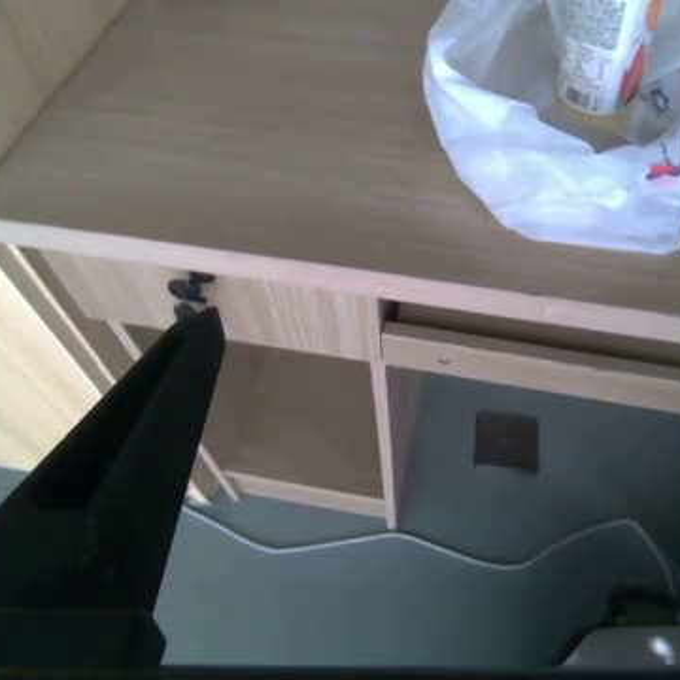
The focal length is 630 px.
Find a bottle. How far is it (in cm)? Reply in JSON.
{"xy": [609, 85], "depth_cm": 49.7}
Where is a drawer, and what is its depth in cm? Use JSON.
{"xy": [289, 318], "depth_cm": 53.9}
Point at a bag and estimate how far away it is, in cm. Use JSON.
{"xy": [575, 195], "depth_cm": 41.2}
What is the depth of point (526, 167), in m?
0.42
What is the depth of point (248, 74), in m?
0.57
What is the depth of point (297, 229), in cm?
46.2
